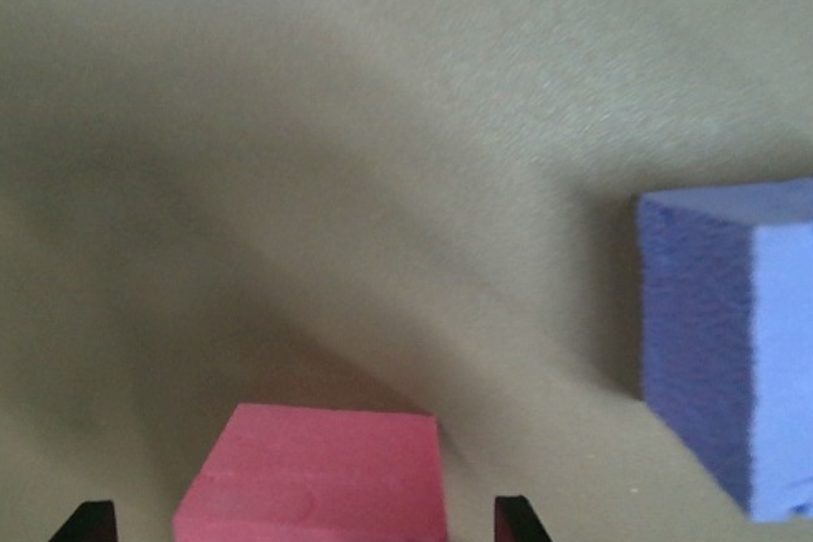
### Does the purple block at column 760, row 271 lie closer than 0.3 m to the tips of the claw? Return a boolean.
true

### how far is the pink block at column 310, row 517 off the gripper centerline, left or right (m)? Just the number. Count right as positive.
0.002

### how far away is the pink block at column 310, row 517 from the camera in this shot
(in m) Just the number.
0.135

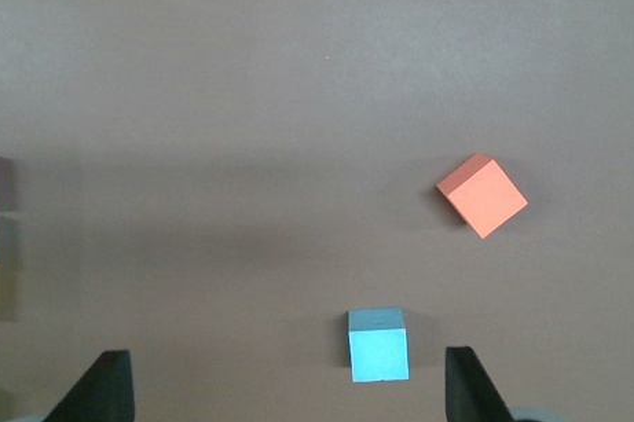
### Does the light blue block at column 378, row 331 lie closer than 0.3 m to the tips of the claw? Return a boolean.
false

